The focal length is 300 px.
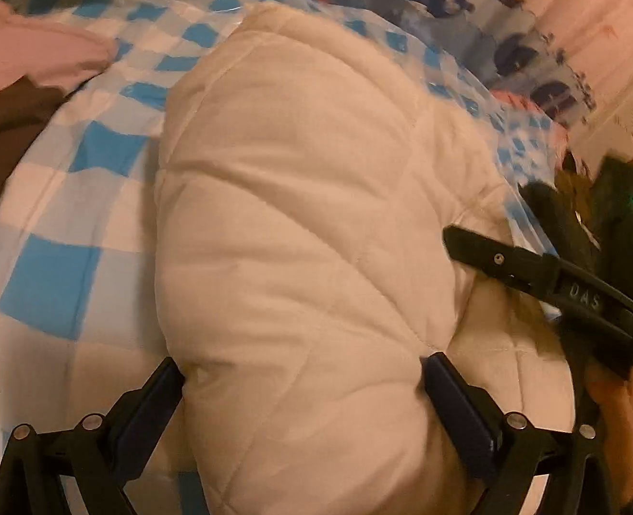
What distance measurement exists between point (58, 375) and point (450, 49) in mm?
1206

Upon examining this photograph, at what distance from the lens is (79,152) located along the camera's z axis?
6.42 inches

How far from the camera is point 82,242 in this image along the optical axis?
13.8cm

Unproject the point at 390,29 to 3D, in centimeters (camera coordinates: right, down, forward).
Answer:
(19.2, -57.1, 56.4)

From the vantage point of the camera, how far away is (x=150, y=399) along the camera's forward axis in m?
0.073

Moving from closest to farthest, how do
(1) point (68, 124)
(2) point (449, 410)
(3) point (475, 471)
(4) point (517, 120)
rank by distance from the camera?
(3) point (475, 471) → (2) point (449, 410) → (1) point (68, 124) → (4) point (517, 120)

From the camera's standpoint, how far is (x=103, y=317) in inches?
5.00

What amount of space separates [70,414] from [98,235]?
0.349 feet

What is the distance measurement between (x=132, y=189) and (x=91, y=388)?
0.430 ft

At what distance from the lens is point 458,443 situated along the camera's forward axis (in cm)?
7.5

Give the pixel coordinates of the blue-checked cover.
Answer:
[41, 295]

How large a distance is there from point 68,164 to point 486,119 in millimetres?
889

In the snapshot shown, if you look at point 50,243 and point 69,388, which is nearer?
point 69,388

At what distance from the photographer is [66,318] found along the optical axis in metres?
0.115

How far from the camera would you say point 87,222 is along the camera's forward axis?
0.476 ft

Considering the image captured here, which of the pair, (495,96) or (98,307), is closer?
(98,307)

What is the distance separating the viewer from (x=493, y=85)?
0.874 m

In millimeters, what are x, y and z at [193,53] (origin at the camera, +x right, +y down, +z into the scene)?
(-169, -296, 325)
